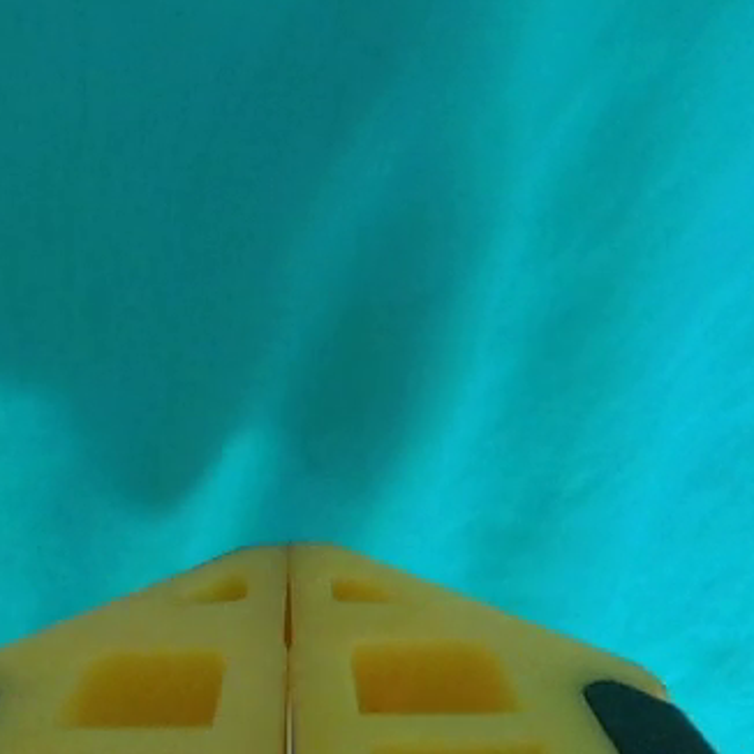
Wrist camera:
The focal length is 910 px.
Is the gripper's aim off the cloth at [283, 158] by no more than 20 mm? no
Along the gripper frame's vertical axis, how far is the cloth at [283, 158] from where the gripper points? up: 38 mm
